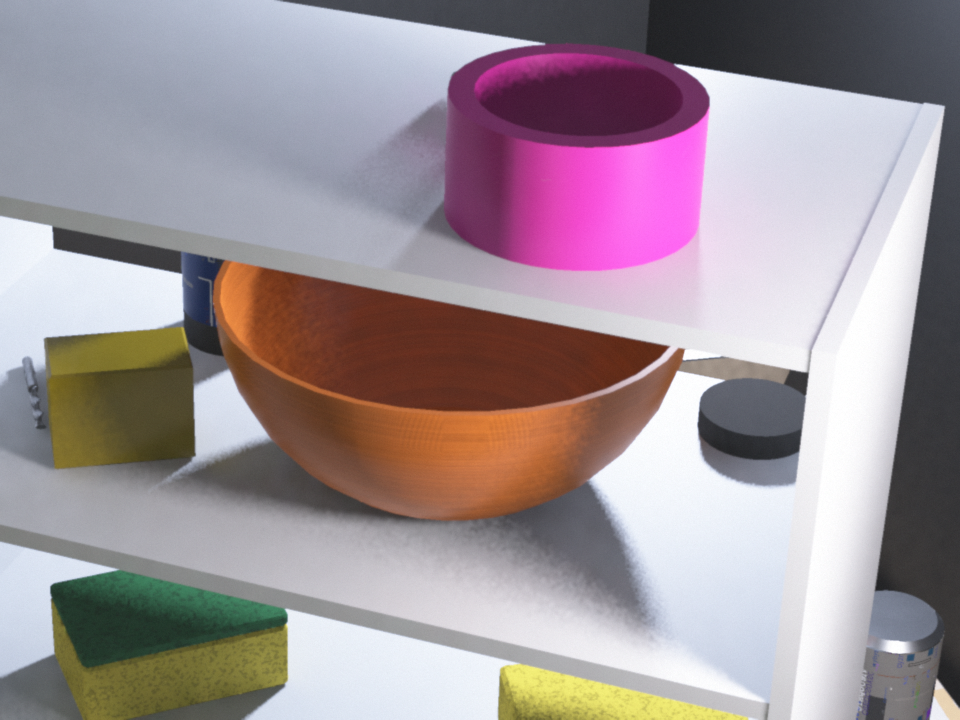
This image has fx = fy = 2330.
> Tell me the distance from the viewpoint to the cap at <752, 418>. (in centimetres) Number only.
101.3
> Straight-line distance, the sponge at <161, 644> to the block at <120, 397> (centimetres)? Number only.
14.4
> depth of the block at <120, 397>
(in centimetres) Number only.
96.9
